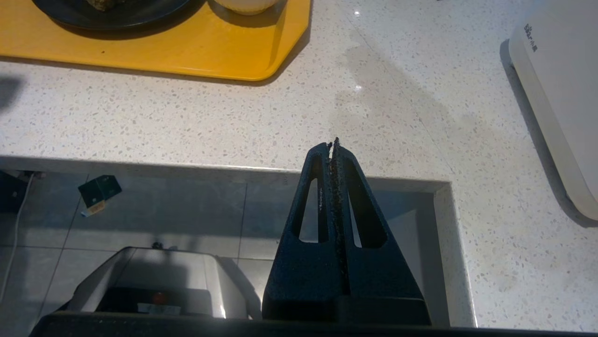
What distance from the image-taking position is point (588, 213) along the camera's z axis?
260mm

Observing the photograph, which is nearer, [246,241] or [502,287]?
[502,287]

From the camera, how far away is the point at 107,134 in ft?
0.950

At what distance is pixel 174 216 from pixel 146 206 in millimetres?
115

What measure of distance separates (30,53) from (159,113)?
0.526ft

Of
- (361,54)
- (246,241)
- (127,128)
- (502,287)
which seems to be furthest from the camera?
(246,241)

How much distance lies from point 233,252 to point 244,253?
3.9cm

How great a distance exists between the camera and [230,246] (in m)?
1.077

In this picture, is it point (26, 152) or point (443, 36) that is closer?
point (26, 152)

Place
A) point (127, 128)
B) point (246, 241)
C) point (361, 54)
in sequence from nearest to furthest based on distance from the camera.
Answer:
1. point (127, 128)
2. point (361, 54)
3. point (246, 241)

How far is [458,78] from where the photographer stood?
0.340 m

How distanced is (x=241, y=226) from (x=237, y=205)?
8.2cm

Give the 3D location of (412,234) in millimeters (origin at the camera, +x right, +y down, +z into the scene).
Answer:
(158, 91, 413)

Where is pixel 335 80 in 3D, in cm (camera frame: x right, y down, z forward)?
(4.0, -9.7, 32.8)

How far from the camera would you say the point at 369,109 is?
317mm

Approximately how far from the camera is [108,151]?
283 millimetres

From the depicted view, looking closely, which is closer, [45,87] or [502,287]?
[502,287]

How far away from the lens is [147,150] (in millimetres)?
285

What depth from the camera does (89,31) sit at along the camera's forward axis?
13.14 inches

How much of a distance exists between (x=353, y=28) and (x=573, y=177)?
27.1 cm

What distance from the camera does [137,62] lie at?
32.1 cm

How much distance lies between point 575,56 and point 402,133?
159 millimetres

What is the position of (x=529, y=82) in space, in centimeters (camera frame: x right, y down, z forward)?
(24.4, -9.1, 31.0)
